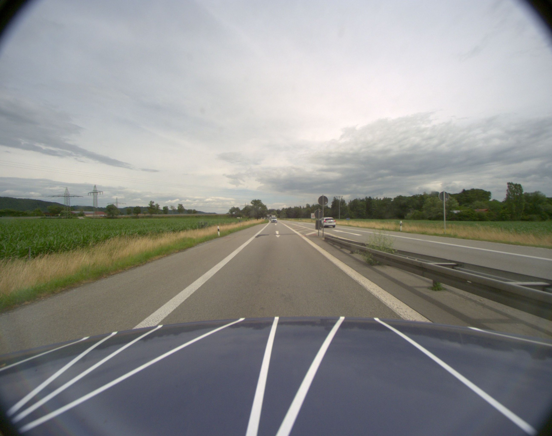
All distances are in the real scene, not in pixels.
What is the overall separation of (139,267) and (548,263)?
14.0 m

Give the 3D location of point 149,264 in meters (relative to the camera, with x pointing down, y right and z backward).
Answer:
(1.72, -4.91, -7.46)

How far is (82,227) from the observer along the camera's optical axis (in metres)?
26.5

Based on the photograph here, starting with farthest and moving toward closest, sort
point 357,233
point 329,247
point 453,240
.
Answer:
1. point 357,233
2. point 453,240
3. point 329,247

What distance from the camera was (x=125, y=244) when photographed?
48.9ft

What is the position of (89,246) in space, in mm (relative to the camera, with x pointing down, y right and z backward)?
(1745, -12638, -13026)

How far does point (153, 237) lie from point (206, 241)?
820cm

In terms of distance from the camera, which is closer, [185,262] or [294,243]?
[185,262]

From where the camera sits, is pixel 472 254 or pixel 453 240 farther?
pixel 453 240

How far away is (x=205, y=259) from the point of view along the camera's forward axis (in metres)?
8.16

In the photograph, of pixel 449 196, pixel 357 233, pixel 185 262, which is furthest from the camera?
pixel 357 233

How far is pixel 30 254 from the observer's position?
9.91m

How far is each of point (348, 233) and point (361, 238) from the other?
344cm

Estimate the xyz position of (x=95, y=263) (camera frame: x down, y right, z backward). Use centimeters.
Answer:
(200, -849, -908)

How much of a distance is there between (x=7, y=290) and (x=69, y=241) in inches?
460

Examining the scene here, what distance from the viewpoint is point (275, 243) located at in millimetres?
12630

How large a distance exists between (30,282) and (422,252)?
1481 centimetres

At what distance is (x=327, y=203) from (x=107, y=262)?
13.5m

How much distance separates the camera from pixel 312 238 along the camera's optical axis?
14618 mm

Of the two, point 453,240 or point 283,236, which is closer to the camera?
point 453,240

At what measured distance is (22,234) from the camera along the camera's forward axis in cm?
1910

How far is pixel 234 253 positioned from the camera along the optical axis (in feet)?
31.1

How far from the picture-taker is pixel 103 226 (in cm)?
3006
